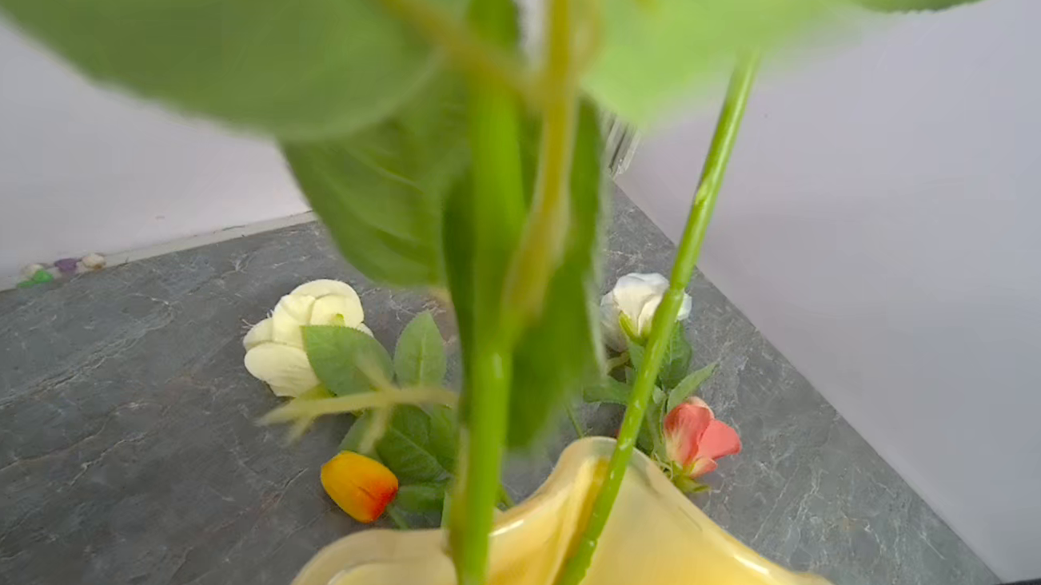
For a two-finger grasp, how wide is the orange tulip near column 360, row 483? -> 0.042 m
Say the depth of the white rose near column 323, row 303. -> 0.357 m
